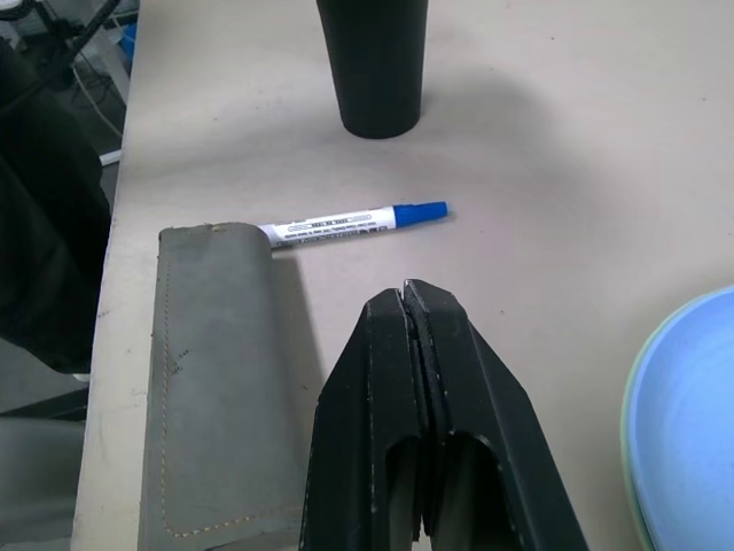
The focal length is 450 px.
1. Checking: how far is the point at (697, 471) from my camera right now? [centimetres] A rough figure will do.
I'd estimate 16 centimetres.
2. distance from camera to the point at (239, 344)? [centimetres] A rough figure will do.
Close to 19 centimetres.
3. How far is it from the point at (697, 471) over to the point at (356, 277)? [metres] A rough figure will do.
It's about 0.16 metres.
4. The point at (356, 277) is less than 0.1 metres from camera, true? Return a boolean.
false
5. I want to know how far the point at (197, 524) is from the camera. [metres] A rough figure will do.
Roughly 0.15 metres from the viewpoint.
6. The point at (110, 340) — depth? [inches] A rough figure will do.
About 9 inches from the camera.
